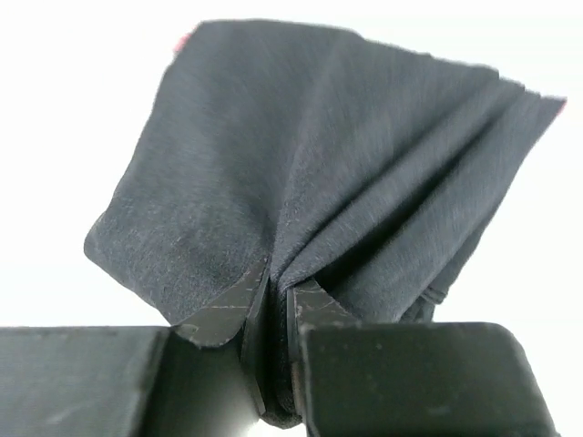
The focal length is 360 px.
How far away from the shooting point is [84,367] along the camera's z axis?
32mm

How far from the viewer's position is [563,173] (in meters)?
0.226

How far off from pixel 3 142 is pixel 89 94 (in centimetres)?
19.8

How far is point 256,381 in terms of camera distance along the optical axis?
80mm

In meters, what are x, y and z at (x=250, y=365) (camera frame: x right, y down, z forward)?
(-0.009, 0.029, 0.072)

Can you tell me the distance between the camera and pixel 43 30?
1.362ft

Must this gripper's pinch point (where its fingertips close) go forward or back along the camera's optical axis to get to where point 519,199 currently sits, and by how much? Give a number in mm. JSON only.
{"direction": "forward", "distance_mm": 91}

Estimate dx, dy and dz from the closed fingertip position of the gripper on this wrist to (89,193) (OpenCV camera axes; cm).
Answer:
(-25.5, -5.5, 30.2)

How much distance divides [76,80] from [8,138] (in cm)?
17.7

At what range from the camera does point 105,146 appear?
1.364ft

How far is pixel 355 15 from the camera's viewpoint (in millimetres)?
258

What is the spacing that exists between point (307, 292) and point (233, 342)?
4.0 cm

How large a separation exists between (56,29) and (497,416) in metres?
0.532

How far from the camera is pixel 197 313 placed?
8.6 cm

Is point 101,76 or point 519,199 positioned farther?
point 101,76

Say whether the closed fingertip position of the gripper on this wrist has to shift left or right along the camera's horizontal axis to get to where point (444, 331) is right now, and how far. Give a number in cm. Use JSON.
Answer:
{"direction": "right", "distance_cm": 2.0}

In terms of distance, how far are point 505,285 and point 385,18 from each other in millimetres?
210

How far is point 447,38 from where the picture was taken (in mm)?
236

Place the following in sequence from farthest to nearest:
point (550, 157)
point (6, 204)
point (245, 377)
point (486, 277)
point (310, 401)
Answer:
point (6, 204) → point (486, 277) → point (550, 157) → point (245, 377) → point (310, 401)

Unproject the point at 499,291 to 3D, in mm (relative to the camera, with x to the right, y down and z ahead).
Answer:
(152, 50, 261)

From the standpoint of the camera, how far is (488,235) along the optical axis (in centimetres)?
25.5

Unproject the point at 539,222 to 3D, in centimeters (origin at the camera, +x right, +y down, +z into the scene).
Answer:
(16.6, -0.1, 23.8)

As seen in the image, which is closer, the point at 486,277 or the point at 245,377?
the point at 245,377

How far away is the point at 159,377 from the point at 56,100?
0.520 metres

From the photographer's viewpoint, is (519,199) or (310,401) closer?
(310,401)

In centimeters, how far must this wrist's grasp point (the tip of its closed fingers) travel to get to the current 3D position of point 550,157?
19.7

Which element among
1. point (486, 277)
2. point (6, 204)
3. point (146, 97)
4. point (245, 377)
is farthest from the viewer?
point (6, 204)
